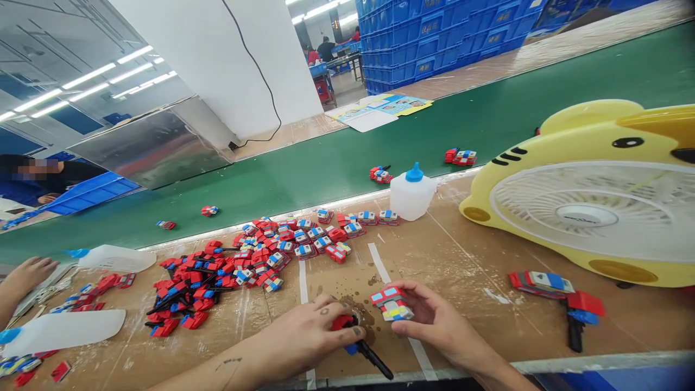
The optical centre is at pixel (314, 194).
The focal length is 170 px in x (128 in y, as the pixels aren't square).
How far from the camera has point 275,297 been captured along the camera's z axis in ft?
1.230

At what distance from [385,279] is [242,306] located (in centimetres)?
32.9

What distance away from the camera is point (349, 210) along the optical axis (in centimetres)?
47.8

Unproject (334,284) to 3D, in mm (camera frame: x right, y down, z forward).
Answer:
(42, 249, 355)

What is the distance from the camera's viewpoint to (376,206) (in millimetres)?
471

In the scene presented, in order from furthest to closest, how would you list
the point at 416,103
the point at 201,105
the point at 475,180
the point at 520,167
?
1. the point at 201,105
2. the point at 416,103
3. the point at 475,180
4. the point at 520,167

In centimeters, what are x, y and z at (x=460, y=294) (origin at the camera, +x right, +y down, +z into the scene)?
(25.2, 22.8, 29.3)

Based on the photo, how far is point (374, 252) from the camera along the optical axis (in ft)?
1.246

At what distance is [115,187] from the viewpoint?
3.727 feet

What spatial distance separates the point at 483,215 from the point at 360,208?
0.812 ft

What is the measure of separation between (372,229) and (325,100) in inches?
156.72

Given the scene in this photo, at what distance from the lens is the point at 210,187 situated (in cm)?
89.0

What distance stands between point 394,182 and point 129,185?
1.679m

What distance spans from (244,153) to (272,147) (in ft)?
0.759

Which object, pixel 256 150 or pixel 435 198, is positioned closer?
pixel 435 198

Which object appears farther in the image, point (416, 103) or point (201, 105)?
point (201, 105)

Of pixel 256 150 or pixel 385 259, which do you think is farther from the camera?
pixel 256 150

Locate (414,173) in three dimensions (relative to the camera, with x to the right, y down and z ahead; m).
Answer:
(0.171, -0.046, 0.289)

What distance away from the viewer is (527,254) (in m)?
0.307

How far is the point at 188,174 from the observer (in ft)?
3.463

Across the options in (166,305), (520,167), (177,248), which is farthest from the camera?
(177,248)

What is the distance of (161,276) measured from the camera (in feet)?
1.715

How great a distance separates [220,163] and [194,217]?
1.498 ft
